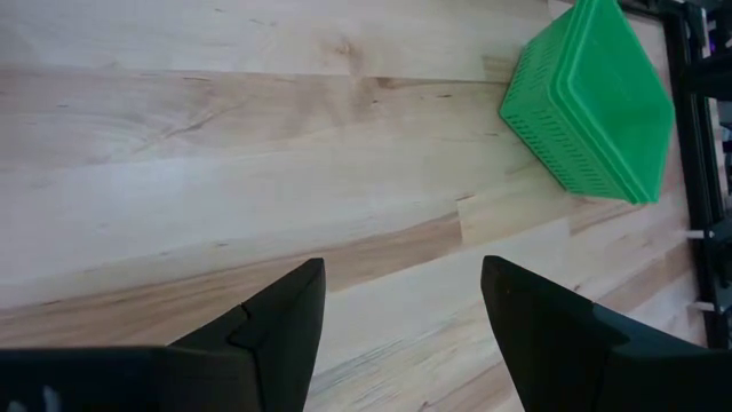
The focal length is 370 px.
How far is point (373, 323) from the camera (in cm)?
23.9
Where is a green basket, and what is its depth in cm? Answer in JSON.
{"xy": [586, 116], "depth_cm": 26.6}
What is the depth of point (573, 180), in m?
0.343
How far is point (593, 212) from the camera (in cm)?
39.7
